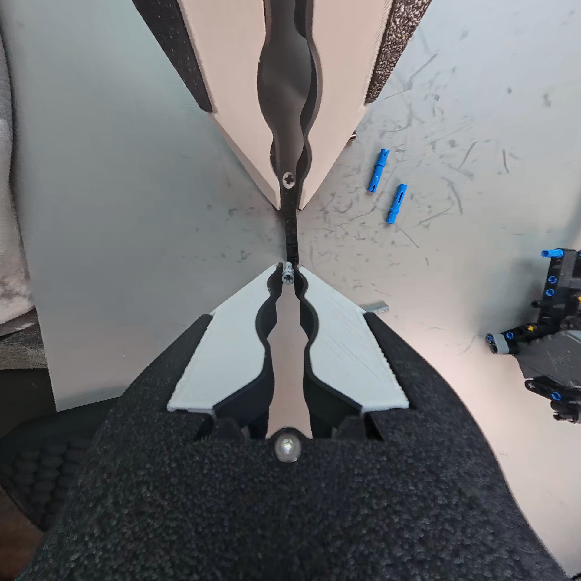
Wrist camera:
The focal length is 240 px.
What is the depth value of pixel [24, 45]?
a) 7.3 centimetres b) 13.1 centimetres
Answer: b)
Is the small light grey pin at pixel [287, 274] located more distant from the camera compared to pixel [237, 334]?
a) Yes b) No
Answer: a)
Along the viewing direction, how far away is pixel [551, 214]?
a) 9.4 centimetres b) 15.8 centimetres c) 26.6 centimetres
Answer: b)
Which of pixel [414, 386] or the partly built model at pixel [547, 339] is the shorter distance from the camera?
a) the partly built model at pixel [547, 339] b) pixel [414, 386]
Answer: b)
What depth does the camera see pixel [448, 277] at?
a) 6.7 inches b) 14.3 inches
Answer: a)
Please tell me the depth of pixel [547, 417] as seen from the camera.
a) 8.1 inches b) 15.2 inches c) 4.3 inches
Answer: a)
